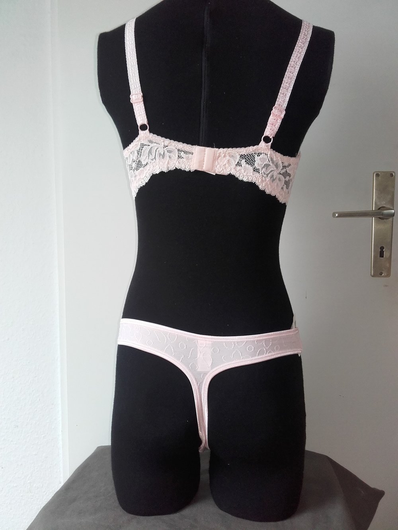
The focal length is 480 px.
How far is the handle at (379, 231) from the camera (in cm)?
96.2
